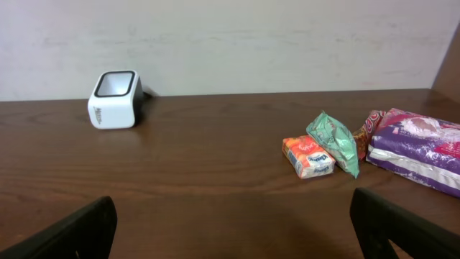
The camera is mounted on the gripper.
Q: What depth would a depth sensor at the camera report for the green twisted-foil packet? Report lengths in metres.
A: ~0.346 metres
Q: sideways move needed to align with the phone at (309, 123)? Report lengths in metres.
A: can't see any phone
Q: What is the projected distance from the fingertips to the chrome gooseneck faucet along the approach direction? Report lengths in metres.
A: not in the image
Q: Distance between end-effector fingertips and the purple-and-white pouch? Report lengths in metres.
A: ~0.341 metres
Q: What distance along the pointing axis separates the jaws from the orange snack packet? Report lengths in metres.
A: ~0.229 metres
